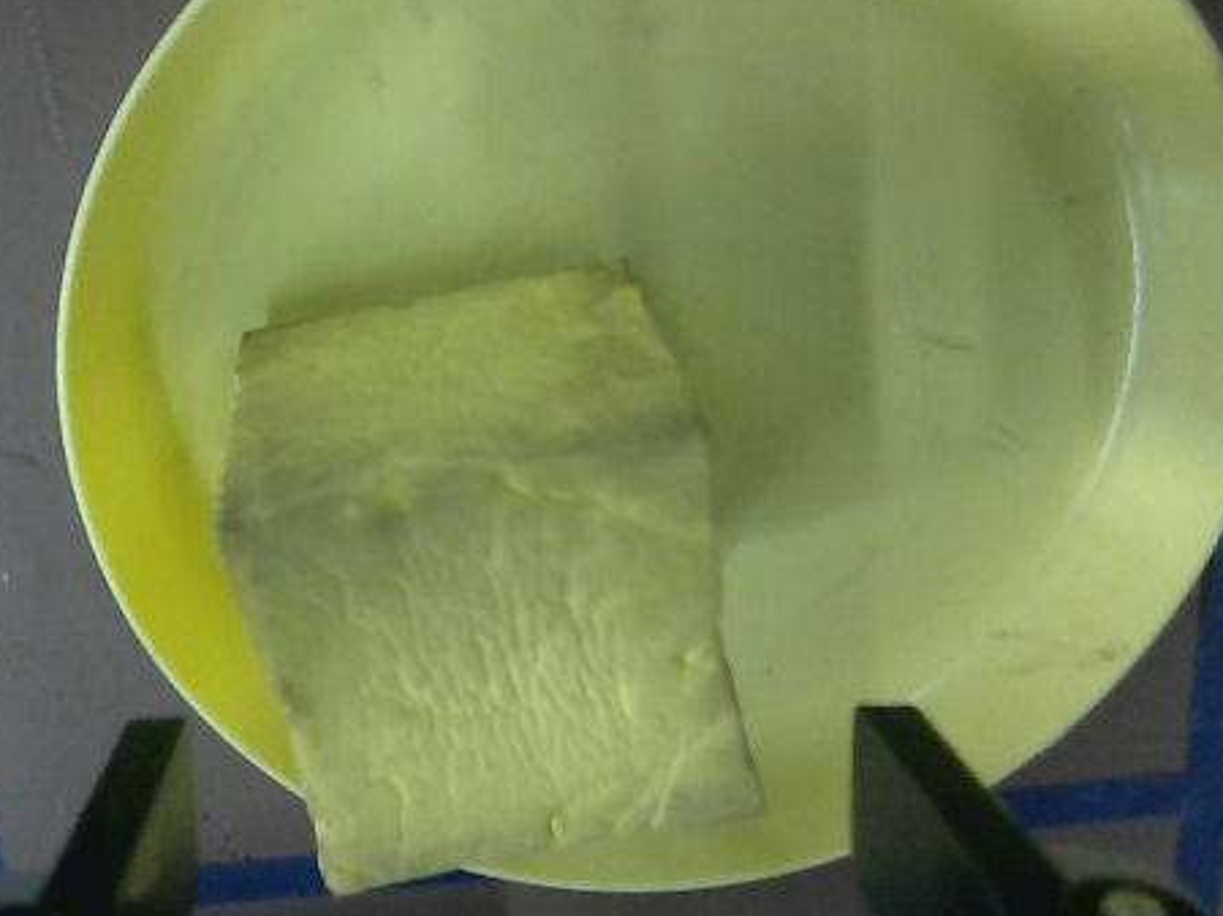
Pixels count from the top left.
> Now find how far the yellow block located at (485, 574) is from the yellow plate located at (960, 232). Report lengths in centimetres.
10 centimeters
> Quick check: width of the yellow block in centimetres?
6 centimeters
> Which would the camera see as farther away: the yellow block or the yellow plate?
the yellow plate
